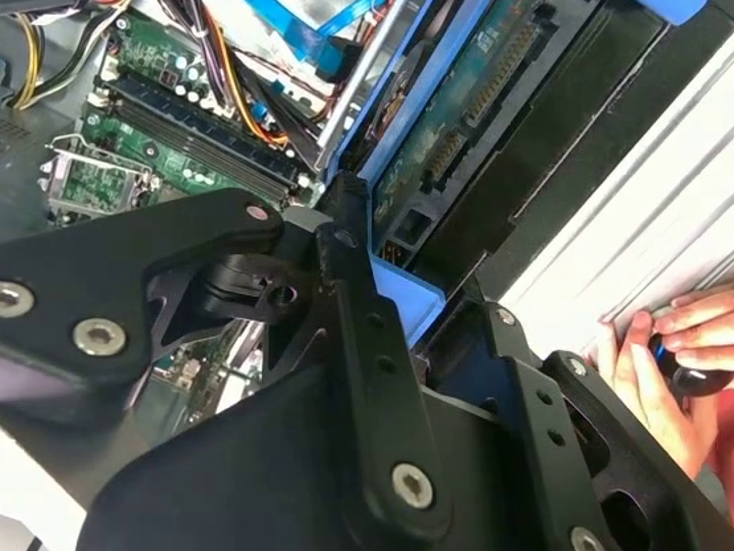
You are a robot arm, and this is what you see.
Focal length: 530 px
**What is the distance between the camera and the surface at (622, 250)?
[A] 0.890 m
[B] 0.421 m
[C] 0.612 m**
[B]

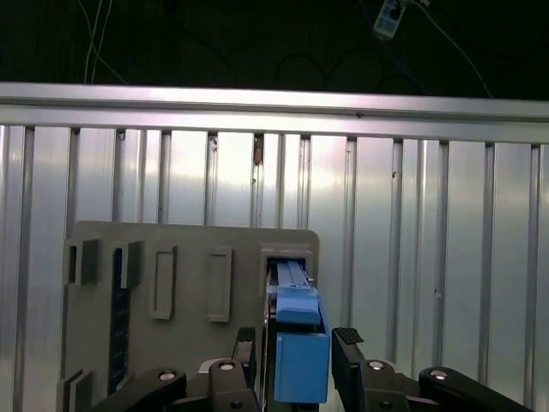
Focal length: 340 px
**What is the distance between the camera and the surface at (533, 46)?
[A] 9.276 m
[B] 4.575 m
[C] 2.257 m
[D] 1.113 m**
[D]

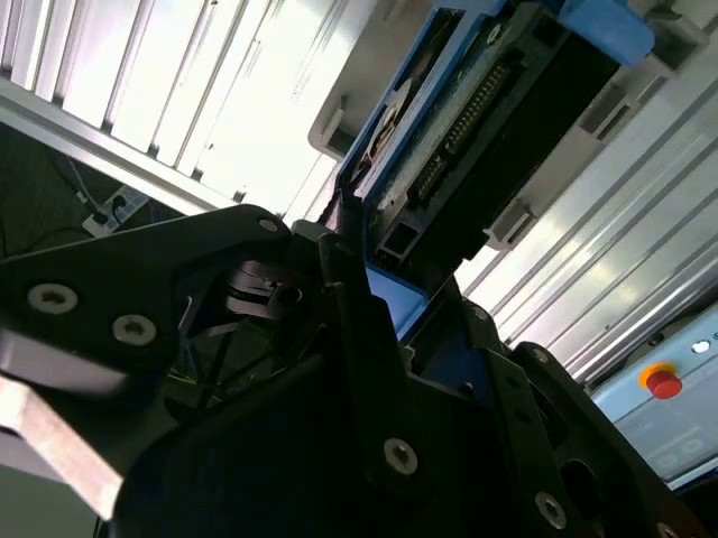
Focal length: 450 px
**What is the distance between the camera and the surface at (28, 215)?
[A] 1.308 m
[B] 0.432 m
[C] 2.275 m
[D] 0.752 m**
[A]

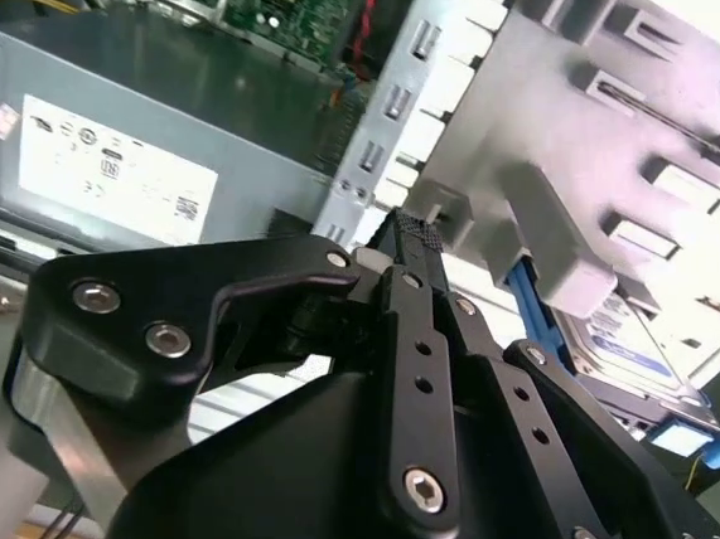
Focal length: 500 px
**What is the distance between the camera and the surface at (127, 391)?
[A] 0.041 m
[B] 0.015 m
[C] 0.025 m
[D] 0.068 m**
[D]

